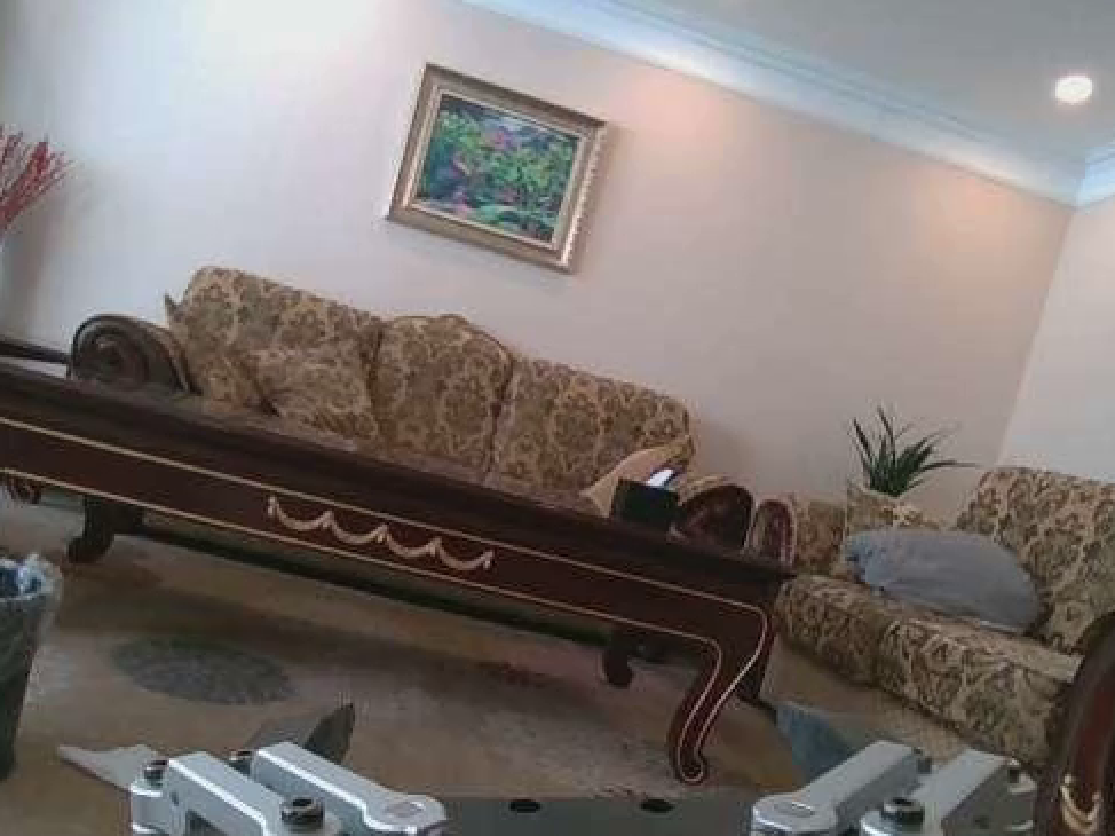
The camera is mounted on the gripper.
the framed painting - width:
2.5 ft
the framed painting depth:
12.2 ft
